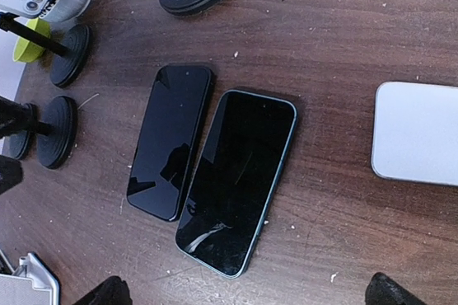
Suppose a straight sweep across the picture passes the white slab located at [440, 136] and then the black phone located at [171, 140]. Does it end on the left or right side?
Left.

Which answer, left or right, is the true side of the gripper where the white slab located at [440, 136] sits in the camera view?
Right.

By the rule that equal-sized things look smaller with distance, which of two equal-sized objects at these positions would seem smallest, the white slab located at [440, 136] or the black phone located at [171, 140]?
The black phone.

